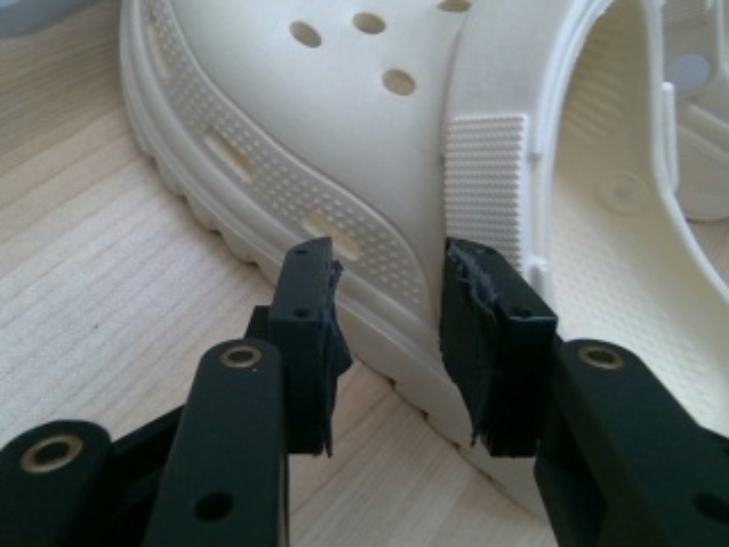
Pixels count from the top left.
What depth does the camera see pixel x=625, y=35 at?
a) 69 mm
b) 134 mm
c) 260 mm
b) 134 mm
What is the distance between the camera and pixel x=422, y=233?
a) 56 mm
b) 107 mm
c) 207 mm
b) 107 mm
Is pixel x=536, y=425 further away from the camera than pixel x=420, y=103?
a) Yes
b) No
b) No
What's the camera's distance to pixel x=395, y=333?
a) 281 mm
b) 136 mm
b) 136 mm
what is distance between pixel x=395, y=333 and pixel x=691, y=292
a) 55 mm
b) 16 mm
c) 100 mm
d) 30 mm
c) 100 mm
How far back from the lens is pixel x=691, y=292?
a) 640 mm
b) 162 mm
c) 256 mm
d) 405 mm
b) 162 mm
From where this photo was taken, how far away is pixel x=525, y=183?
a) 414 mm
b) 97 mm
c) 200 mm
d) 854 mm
b) 97 mm
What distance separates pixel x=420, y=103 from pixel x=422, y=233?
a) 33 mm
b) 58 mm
a) 33 mm
